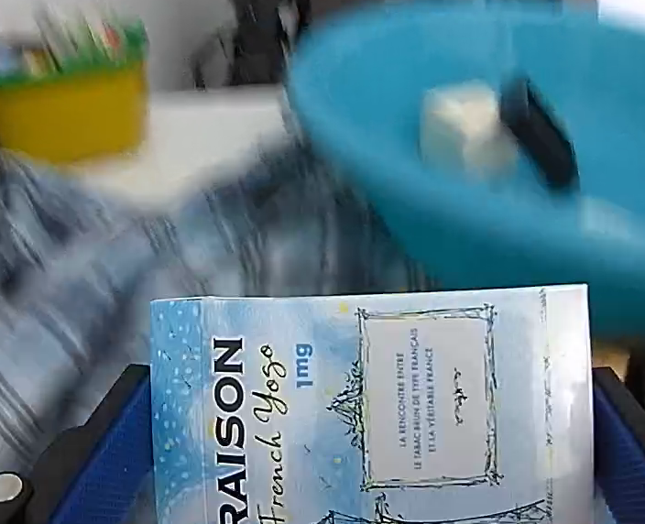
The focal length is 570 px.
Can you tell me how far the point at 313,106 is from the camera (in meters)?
0.251

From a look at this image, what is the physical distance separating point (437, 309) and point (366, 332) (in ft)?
0.045

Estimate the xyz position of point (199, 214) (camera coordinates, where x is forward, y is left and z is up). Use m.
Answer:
(0.282, 0.063, 0.023)

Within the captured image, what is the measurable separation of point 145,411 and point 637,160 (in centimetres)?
40.8

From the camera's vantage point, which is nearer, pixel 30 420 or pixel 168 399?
pixel 168 399

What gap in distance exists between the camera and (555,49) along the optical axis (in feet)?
1.333

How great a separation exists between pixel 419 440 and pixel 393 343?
0.019 metres

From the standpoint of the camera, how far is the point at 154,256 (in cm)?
25.4

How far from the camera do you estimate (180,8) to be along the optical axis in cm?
165.7

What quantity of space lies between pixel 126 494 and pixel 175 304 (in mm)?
39

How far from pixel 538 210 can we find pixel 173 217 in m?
0.169

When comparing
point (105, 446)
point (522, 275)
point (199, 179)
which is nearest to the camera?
point (105, 446)

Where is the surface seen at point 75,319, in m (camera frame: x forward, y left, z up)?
(0.218, 0.103, -0.025)

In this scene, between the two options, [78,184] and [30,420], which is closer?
[30,420]

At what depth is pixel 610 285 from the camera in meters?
0.201

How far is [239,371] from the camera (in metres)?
0.107

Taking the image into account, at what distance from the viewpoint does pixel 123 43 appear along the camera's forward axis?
0.400 meters

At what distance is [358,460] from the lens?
0.100 meters

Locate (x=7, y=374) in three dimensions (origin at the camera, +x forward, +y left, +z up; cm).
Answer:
(19.7, 12.6, -4.6)

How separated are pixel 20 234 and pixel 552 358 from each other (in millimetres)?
293

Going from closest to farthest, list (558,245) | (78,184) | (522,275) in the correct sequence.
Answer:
(558,245), (522,275), (78,184)

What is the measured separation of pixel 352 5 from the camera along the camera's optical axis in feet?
11.511
